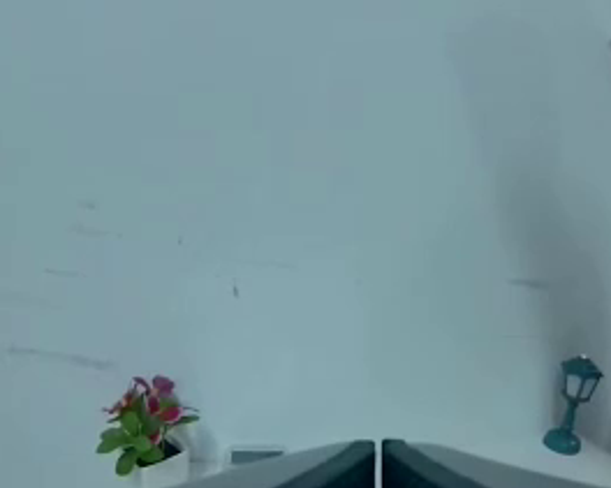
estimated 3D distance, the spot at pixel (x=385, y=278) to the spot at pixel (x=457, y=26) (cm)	44.4
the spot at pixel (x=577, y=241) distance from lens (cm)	54.1
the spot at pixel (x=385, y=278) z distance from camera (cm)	49.2
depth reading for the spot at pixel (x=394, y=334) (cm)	49.4
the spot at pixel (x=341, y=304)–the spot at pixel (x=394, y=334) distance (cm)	9.6
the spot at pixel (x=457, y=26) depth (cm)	50.8
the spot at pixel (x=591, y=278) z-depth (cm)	54.6
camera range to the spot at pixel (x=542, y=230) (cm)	52.9
